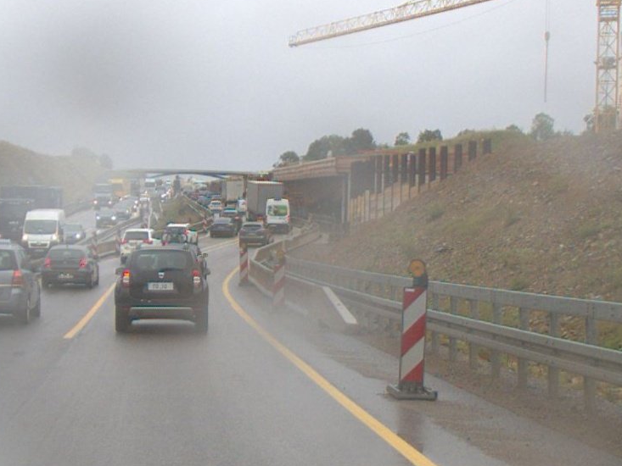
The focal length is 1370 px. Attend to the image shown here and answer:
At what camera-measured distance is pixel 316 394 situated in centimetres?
1549

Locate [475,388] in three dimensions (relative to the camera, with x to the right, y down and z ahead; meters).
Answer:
(2.03, 1.85, 17.26)

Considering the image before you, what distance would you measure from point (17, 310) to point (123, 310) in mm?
3313

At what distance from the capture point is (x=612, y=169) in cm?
4046

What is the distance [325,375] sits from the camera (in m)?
15.6

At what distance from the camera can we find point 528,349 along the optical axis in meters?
15.6

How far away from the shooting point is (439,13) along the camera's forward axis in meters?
15.5

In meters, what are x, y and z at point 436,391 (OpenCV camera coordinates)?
(1.40, 1.70, 15.53)

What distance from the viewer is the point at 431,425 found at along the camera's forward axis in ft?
50.9

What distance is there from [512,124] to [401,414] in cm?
333

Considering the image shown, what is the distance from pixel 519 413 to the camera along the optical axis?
50.0ft

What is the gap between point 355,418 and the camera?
612 inches

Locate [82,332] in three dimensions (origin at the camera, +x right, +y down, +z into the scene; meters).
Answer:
(-4.58, 1.92, 27.26)

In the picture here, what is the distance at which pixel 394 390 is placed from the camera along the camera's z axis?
15.6 metres
